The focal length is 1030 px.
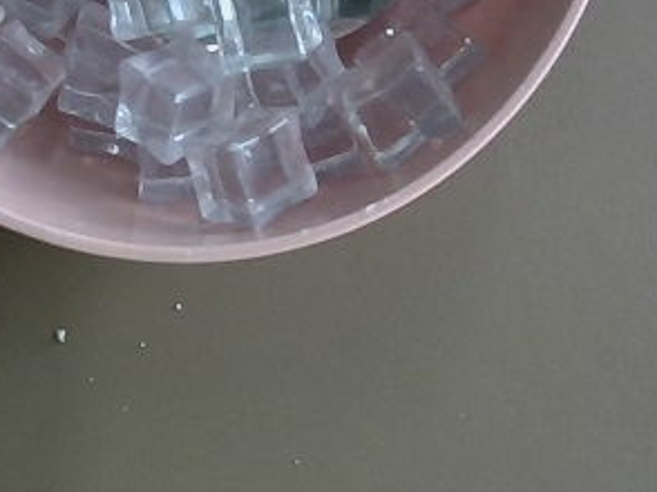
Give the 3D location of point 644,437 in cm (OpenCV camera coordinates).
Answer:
(10.2, 6.2, 33.9)

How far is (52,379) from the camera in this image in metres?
0.32

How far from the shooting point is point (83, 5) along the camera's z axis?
0.26 metres

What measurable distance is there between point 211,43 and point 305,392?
129mm

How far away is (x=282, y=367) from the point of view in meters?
0.33

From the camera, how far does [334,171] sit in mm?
260

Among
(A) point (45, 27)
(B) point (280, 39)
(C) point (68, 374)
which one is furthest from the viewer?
(C) point (68, 374)

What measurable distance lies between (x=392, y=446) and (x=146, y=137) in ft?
0.45

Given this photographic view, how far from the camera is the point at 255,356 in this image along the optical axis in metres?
0.33

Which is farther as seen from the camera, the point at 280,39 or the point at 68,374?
the point at 68,374

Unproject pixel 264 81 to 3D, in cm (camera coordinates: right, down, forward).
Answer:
(-1.5, -4.0, 24.8)

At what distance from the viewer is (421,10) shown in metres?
0.27

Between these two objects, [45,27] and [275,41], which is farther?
[45,27]

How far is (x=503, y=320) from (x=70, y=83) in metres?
0.15

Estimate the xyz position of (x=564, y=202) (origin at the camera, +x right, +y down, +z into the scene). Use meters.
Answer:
(0.075, -0.014, 0.333)

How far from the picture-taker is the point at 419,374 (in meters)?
0.33

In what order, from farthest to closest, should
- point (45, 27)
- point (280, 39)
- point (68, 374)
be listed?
point (68, 374) > point (45, 27) > point (280, 39)

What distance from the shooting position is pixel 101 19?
0.846ft

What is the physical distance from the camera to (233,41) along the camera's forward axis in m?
0.24

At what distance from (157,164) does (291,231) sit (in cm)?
5.1

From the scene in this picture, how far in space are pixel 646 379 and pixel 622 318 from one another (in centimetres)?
2.1

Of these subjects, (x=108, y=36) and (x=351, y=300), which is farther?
(x=351, y=300)

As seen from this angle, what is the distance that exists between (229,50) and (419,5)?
0.190 feet
